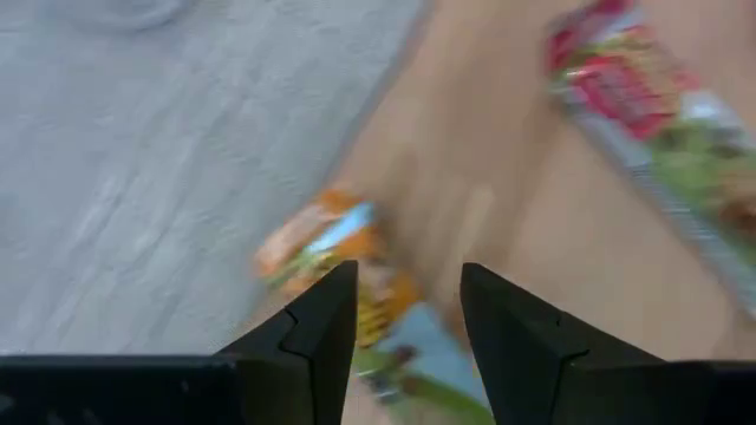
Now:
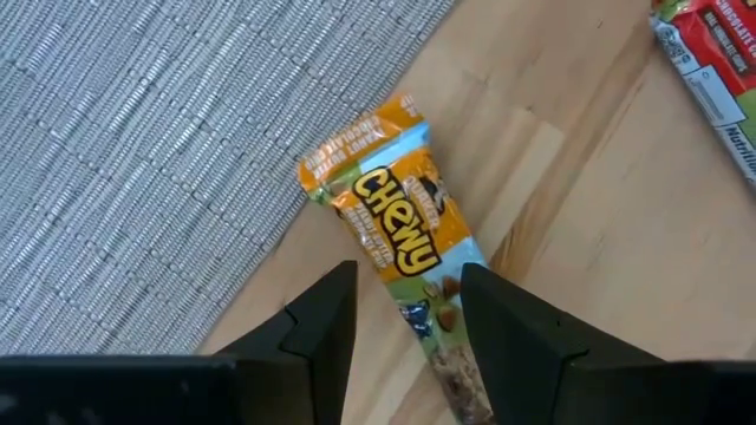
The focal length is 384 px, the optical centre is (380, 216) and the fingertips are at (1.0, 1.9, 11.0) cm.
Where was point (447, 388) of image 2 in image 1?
out of view
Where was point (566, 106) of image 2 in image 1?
[493, 170]
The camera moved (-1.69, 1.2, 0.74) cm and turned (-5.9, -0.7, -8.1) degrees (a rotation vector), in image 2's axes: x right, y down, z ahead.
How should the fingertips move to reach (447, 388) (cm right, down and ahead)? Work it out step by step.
In image 1: out of view, so can't triangulate
Depth ~ 11.7 cm
Right of the camera = (x - centre x) * depth / focal length = (447 - 380) * 11.7 / 384 = 2.0 cm
Down from the camera = (y - centre y) * depth / focal length = (388 - 216) * 11.7 / 384 = 5.2 cm
From the fingertips = (right, down, depth) - fingertips = (2.0, 5.2, 11.7) - (1.0, 1.9, 11.0) = (1.0, 3.3, 0.7) cm
Would closing now pinch that exact spot? no
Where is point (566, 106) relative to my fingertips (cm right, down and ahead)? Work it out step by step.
In image 1: (493, 170)
Lens distortion: small
Corrected for the turn = (493, 170) rotated by (5.9, 0.7, 8.1) degrees = (508, 146)
Shift in x = 508 - 566 = -58 px
Pixels from centre = 508 - 380 = 128 px
Depth = (focal length * move right - pixels from centre * move ahead) / shift = (384 * (-1.69) - 128 * 0.74) / (-58) = (-648.96 - 94.72) / (-58) = -743.68 / (-58) = 12.8 cm
Right of the camera = (x - centre x) * depth / focal length = (566 - 380) * 12.8 / 384 = 6.2 cm
Down from the camera = (y - centre y) * depth / focal length = (106 - 216) * 12.8 / 384 = -3.7 cm
From the fingertips = (right, down, depth) - fingertips = (6.2, -3.7, 12.8) - (1.0, 1.9, 11.0) = (5.2, -5.6, 1.8) cm
Would closing now pinch that exact spot? no
